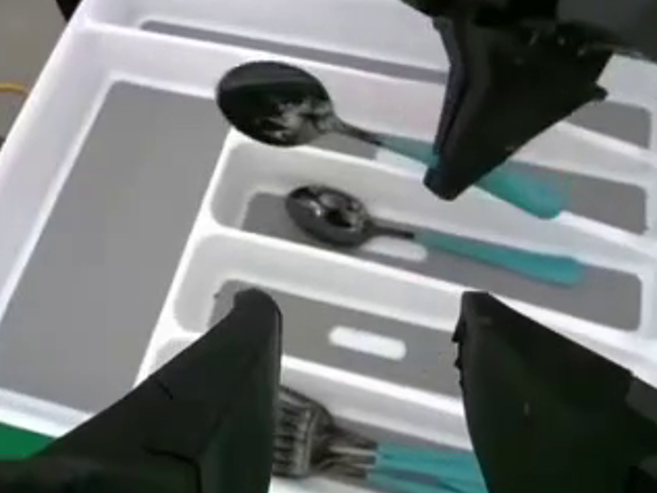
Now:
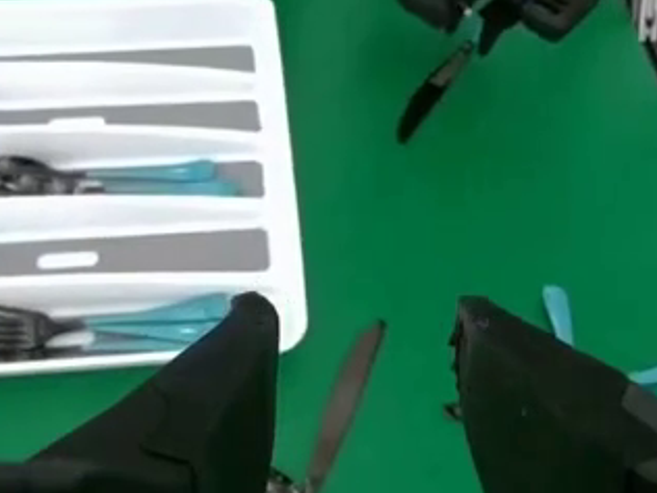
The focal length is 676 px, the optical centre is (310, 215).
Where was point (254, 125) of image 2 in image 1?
[638, 223]
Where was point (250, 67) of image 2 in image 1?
[644, 140]
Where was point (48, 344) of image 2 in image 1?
[323, 452]
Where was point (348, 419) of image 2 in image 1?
out of view
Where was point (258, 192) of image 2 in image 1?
[631, 320]
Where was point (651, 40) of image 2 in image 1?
out of view
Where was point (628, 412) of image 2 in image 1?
on the gripper
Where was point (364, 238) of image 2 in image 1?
out of view
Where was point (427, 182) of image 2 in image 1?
out of view
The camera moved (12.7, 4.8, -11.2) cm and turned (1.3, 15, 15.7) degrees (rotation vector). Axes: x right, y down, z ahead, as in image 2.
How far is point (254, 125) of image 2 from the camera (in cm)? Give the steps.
In image 1: (638, 223)
Lens distortion: small
Without the rotation = (638, 223) rotated by (-1.3, -15, -15.7) degrees = (435, 178)
Disparity in x = 435 - 254 = 181 px
Pixels from centre = 435 - 310 = 125 px
Depth = (focal length * move right - pixels from centre * move ahead) / disparity = (676 * 12.7 - 125 * (-11.2)) / 181 = (8585.2 - (-1400)) / 181 = 9985.2 / 181 = 55.2 cm
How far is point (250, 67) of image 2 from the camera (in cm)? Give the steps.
In image 1: (644, 140)
Lens distortion: small
Without the rotation = (644, 140) rotated by (-1.3, -15, -15.7) degrees = (419, 104)
Disparity in x = 419 - 250 = 169 px
Pixels from centre = 419 - 310 = 109 px
Depth = (focal length * move right - pixels from centre * move ahead) / disparity = (676 * 12.7 - 109 * (-11.2)) / 169 = (8585.2 - (-1220.8)) / 169 = 9806 / 169 = 58.0 cm
